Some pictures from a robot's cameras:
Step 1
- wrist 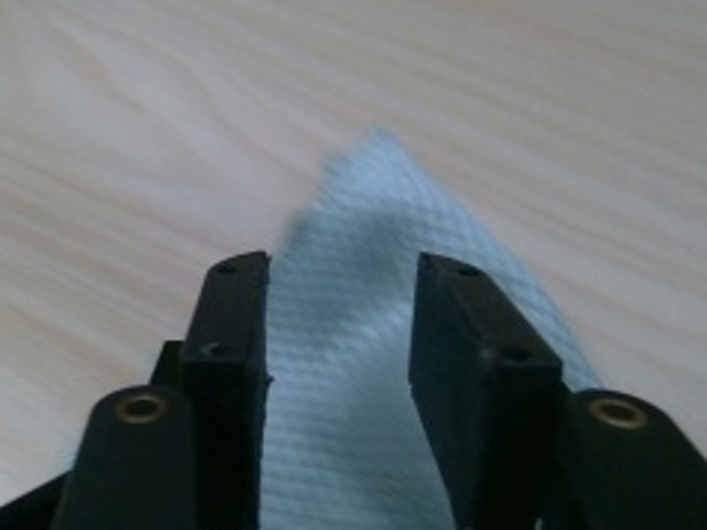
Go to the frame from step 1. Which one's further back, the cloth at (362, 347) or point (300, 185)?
point (300, 185)

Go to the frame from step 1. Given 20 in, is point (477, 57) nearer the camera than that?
Yes.

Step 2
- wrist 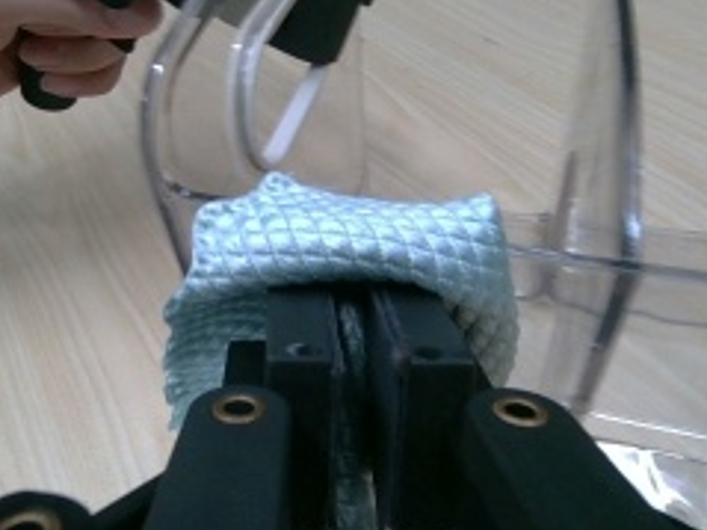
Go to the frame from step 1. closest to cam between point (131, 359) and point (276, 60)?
point (131, 359)

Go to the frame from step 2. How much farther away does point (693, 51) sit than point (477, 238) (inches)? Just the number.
11.1

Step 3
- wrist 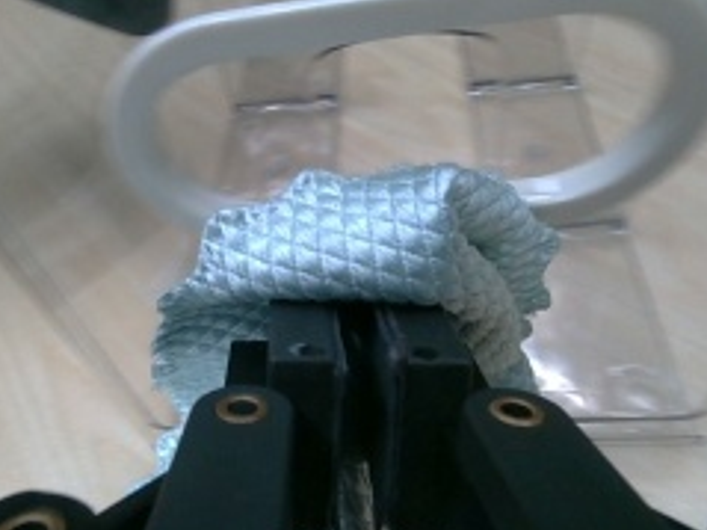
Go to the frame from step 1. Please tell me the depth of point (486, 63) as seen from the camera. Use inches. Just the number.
7.2

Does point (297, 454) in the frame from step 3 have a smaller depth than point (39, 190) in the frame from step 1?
Yes.

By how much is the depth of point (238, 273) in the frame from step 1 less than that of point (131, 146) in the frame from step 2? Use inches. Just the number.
9.9

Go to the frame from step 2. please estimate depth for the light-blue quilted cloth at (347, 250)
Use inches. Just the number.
3.7

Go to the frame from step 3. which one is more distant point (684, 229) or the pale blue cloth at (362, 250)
point (684, 229)

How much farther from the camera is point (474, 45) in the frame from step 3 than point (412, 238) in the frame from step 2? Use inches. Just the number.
8.2

